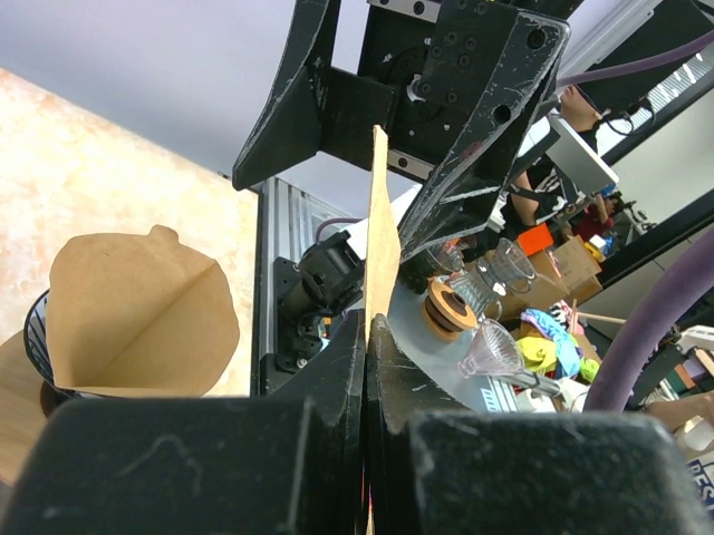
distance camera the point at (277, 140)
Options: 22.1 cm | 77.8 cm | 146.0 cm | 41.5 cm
22.1 cm
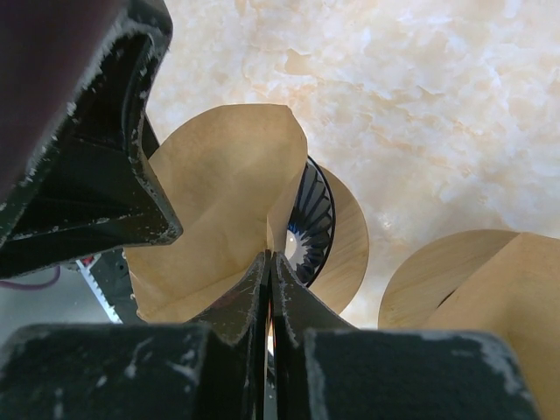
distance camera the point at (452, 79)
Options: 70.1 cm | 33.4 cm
33.4 cm
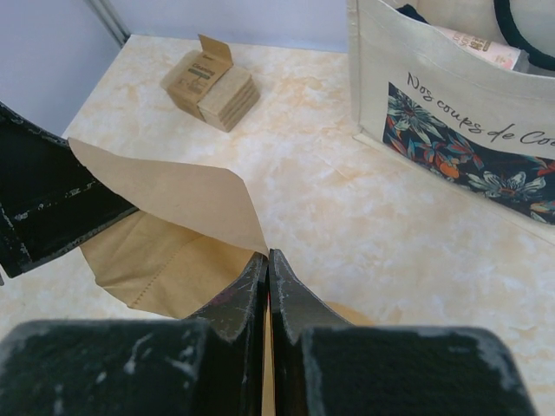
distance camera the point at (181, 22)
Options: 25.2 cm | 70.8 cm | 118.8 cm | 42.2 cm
70.8 cm
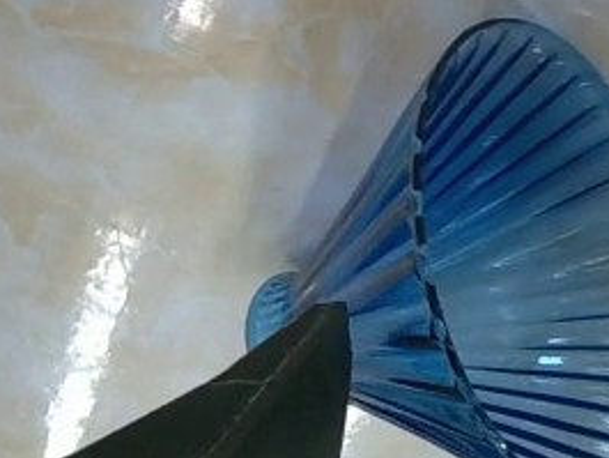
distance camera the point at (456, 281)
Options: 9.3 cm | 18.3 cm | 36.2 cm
18.3 cm
